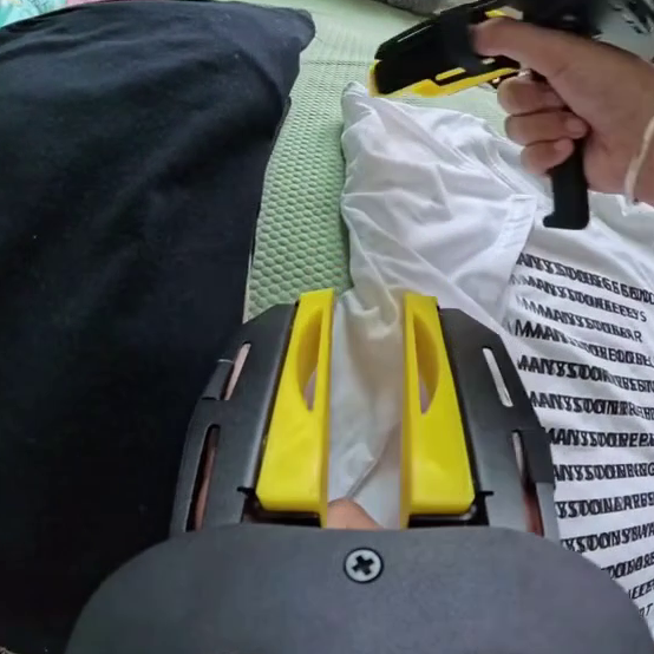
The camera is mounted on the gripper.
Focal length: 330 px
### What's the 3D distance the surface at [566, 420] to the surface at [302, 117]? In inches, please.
16.8

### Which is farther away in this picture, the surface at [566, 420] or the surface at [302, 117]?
surface at [302, 117]

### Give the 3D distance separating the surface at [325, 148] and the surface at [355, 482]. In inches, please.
12.5

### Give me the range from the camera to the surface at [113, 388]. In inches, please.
4.9

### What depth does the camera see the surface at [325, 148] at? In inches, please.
12.8

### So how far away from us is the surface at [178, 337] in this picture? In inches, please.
5.7

